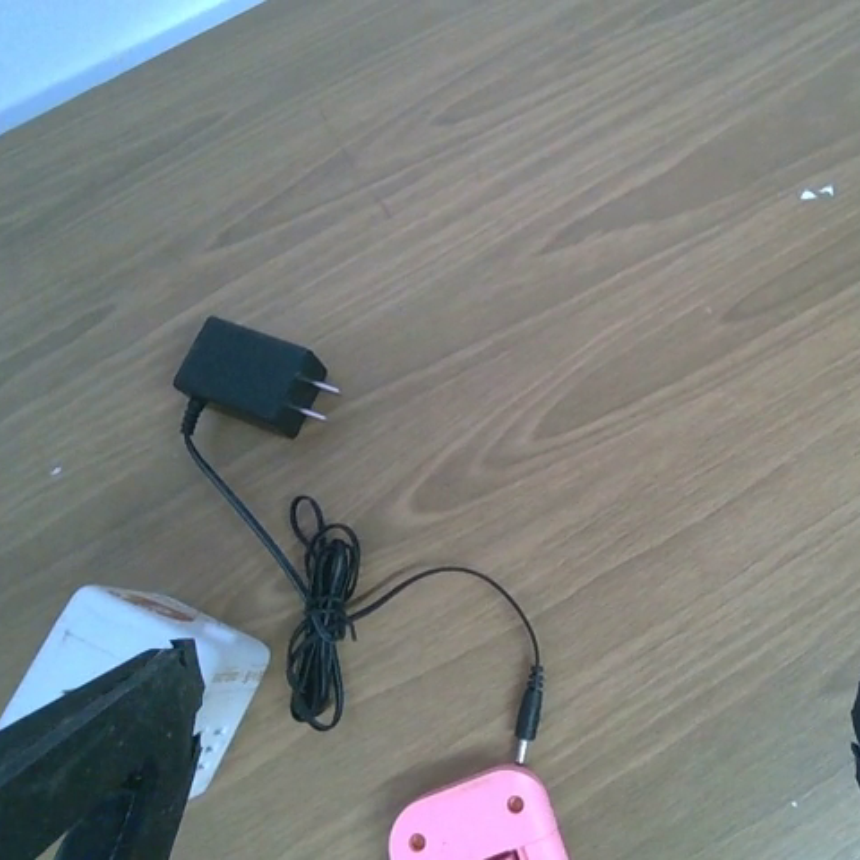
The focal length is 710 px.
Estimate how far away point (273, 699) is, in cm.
27.1
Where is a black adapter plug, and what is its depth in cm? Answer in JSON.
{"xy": [249, 380], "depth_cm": 28.3}
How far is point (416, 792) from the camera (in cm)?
25.8
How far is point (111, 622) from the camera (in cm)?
22.7
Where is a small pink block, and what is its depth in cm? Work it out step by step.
Location: (477, 821)
Edges: (402, 812), (552, 812)
Size in the image = 552 − 402 = 150 px
Actual size ≈ 5.2 cm
Depth = focal length × actual size ÷ size in the image = 710 × 5.2 ÷ 150 = 24.6 cm
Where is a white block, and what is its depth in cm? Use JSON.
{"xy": [217, 667], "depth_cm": 23.0}
